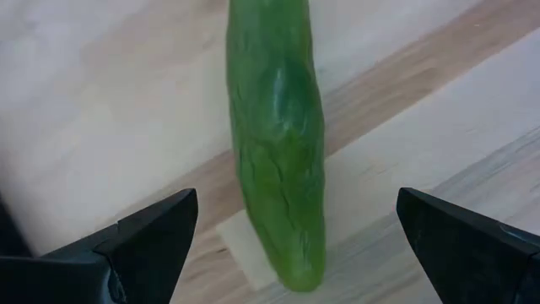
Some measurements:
Q: How far would I have to move to get from the green cucumber located at x=278, y=152 to the spot at x=95, y=94 in a straight line? Answer in centimeters. A rough figure will do. Just the number.
A: 12
Q: How far would I have to move to get from the spot at x=305, y=289 to the spot at x=483, y=119 in a straight line? Answer in centimeters. A rough figure will do. Just the number.
A: 13
Q: How far would I have to move to get from the spot at x=73, y=225 to the spot at x=482, y=82 in a straight line? Answer in centimeters. A rough figure will do. Just the number.
A: 25
Q: How far would I have to move to get from the spot at x=98, y=67 to the spot at x=506, y=250 in a straight line? Answer in centimeters. A rough figure will do. Just the number.
A: 20
Q: camera to the spot at x=482, y=82 longer than camera to the green cucumber located at x=278, y=152? (yes/no)
A: Yes.
Q: Can you tell how far the spot at x=305, y=289 is from the camera? Answer in centimeters. A rough figure will do. Just the number.
A: 13
Q: How far is the spot at x=98, y=67 from me, looking through this camera? Answer in centimeters. A rough figure will do. Just the number.
A: 16
